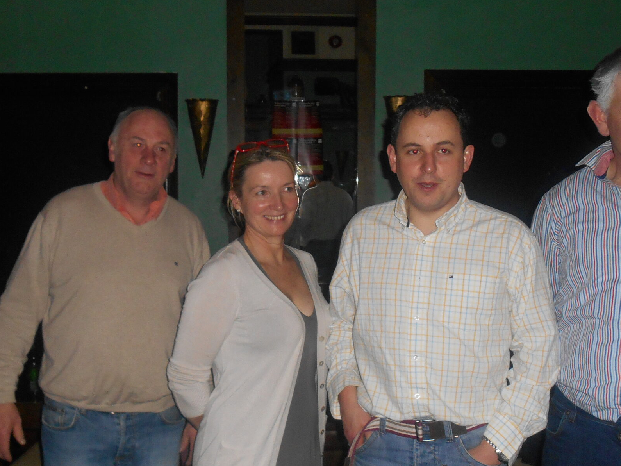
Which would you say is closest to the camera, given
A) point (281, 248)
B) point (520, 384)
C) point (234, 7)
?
point (520, 384)

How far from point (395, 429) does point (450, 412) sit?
14 cm

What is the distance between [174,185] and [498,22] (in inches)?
74.3

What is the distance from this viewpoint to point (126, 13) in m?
3.24

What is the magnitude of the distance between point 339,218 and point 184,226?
4.95 ft

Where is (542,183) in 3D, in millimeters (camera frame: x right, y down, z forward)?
(1259, -269, 3482)

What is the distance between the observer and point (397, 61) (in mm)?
3319

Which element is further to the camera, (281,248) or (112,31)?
(112,31)

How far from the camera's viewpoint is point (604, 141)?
3.46m

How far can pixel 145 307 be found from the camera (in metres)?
1.82

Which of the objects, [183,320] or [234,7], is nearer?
[183,320]

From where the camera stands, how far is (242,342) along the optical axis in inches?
62.3

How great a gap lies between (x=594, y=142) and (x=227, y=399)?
2.77m

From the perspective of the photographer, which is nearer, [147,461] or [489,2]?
[147,461]

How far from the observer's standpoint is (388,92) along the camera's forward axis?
10.9 ft

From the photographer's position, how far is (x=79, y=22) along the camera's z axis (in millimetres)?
3240

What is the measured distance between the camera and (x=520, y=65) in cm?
335

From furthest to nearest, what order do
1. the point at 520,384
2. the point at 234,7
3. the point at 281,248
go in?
the point at 234,7 > the point at 281,248 > the point at 520,384

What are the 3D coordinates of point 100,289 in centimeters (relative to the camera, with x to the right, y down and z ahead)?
(-61, 16, 180)

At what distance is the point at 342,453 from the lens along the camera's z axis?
8.55 ft

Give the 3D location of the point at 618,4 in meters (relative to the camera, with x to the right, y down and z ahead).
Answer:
(1.58, -1.17, 3.33)

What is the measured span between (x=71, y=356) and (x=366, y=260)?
0.89 metres

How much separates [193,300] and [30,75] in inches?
89.1
